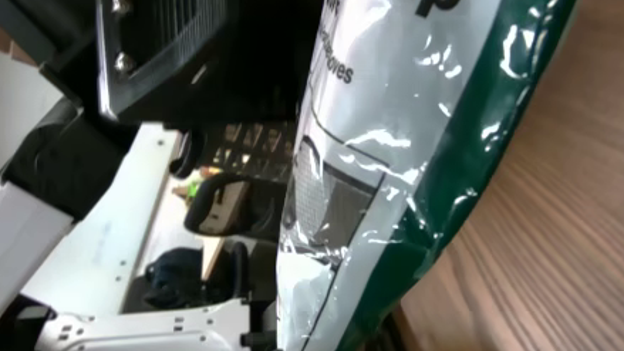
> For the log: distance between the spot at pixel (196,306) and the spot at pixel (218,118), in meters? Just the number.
2.432
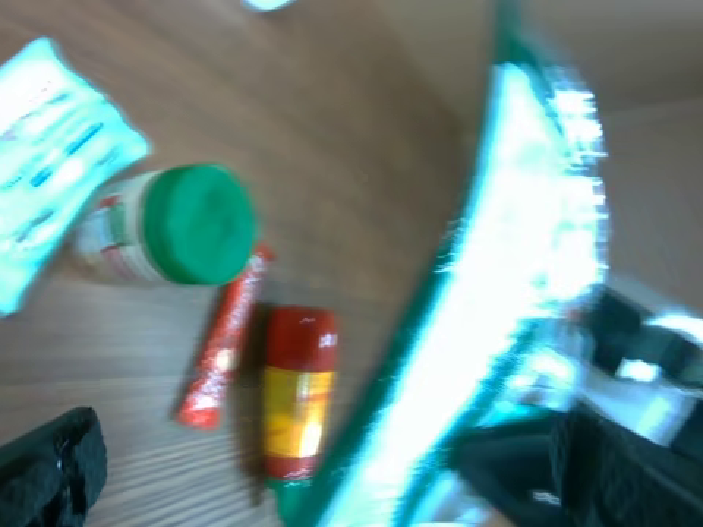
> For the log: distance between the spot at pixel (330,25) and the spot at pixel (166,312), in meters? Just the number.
0.385
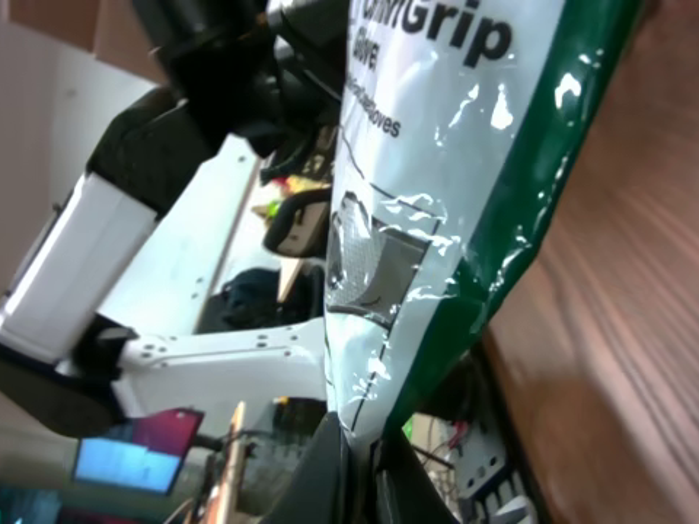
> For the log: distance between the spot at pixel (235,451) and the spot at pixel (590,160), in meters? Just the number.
1.424
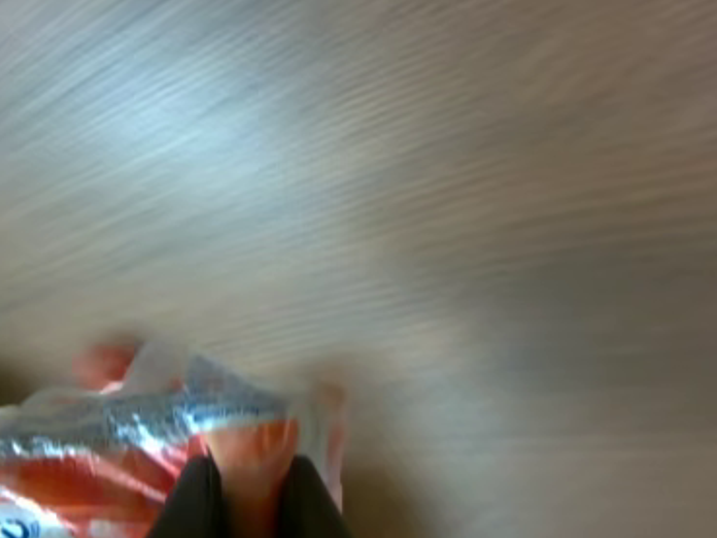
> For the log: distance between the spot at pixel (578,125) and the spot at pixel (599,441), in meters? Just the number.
0.074
